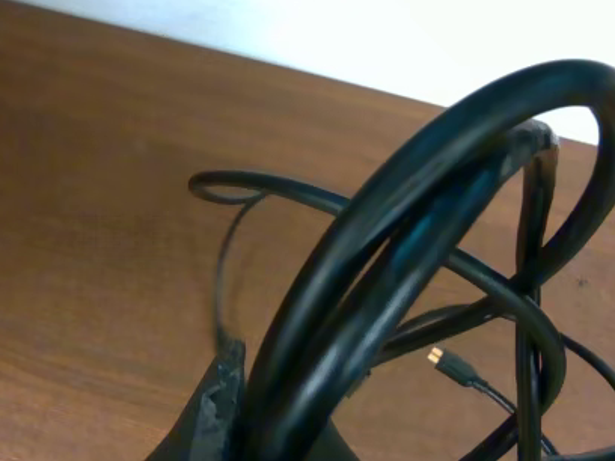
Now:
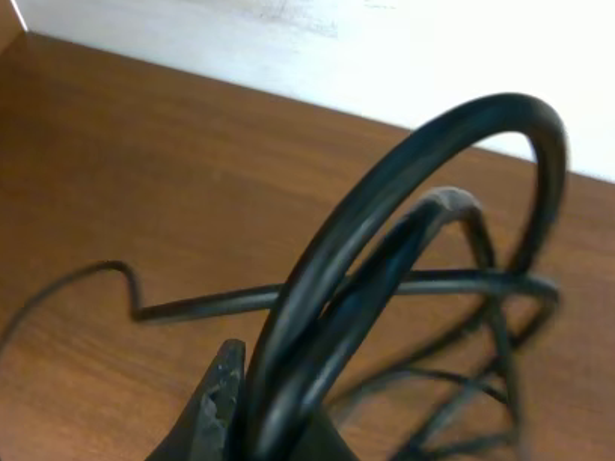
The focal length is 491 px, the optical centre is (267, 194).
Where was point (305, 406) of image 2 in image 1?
on the gripper
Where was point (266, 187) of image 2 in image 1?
[195, 154]
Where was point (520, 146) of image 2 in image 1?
hidden
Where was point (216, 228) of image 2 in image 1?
[140, 203]
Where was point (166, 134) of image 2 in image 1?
[81, 97]
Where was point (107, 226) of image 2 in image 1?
[15, 207]
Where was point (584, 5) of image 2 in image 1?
out of view
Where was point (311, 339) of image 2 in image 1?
on the gripper
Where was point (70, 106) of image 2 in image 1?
out of view
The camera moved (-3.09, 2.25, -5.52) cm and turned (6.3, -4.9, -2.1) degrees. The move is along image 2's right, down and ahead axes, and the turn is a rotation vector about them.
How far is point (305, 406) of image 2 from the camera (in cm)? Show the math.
Same point in image 1: it moves with the camera, so can't triangulate
Depth by eye ≈ 6.7 cm
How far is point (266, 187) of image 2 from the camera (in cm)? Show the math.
Same point in image 1: (195, 154)
Lens distortion: small
With the camera's turn undone = (195, 154) rotated by (-6.3, 4.9, 2.1) degrees = (238, 206)
Shift in x = 238 - 266 = -28 px
Pixels from centre = 238 - 267 = -29 px
Depth = (focal length · move right - pixels from centre · move ahead) / shift = (491 · (-3.09) - (-29) · (-5.52)) / (-28) = (-1517.19 - 160.08) / (-28) = -1677.27 / (-28) = 59.9 cm
